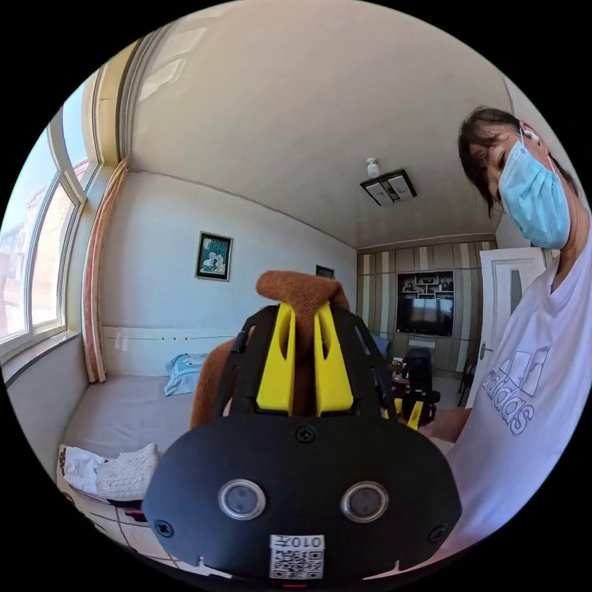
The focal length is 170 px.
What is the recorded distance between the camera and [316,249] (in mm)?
3771

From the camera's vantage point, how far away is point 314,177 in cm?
214.0

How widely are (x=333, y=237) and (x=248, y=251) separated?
2.430 meters

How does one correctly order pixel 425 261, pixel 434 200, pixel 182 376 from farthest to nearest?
pixel 425 261 → pixel 434 200 → pixel 182 376

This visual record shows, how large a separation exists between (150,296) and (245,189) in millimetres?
2143

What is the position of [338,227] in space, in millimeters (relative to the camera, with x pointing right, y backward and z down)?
(917, -3682, -1692)

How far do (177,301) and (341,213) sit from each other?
125.15 inches

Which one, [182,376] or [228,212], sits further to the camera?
[228,212]

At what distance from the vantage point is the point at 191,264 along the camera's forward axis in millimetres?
2115

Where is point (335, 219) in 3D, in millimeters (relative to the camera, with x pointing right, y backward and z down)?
(780, -3361, -1714)

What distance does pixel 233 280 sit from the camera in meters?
2.520

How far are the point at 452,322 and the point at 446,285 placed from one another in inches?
36.75

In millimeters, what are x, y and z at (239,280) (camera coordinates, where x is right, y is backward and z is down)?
(-901, -2591, -324)

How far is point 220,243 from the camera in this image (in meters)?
2.396

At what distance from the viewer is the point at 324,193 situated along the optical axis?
253.4 centimetres

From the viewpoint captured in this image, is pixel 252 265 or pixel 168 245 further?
pixel 252 265

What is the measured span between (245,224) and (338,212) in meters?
1.766

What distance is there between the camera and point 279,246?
10.198ft

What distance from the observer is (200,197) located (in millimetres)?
2149

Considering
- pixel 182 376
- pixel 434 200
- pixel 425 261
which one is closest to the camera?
pixel 182 376

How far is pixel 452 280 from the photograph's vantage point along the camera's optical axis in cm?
317.6

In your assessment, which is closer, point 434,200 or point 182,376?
point 182,376

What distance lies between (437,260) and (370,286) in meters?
1.925
